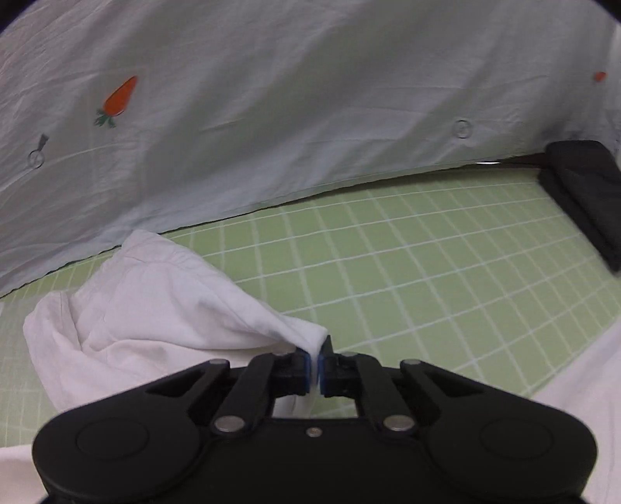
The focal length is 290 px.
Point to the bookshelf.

No bookshelf in this image

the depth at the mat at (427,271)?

~27.2 cm

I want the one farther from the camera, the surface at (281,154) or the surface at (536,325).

The surface at (281,154)

